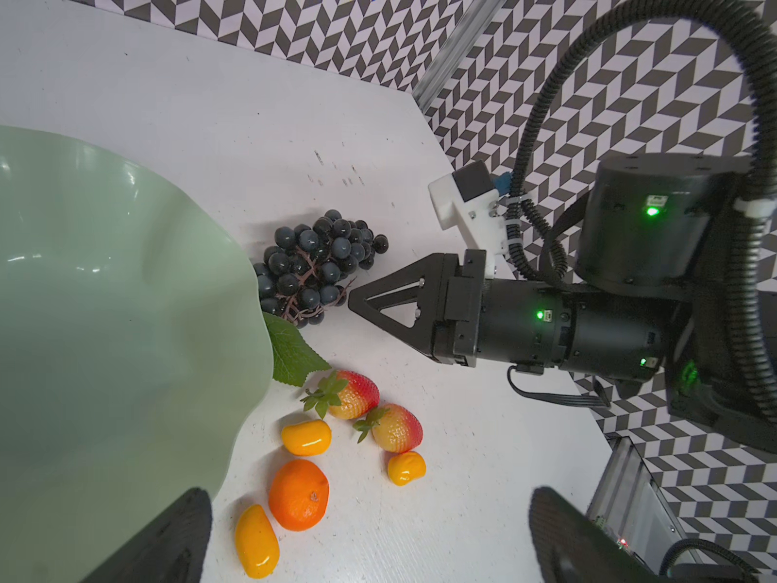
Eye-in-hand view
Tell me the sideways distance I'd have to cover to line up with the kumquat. Left 57mm
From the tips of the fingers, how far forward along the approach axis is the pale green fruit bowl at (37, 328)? About 101mm
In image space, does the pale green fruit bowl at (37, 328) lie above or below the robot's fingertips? Above
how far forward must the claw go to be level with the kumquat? About 56mm
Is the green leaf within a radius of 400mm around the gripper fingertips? Yes
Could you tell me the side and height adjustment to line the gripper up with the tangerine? Left 33mm / down 110mm
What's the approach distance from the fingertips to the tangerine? About 76mm
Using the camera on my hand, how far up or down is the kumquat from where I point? Down 122mm
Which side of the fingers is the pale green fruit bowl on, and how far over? Left 181mm
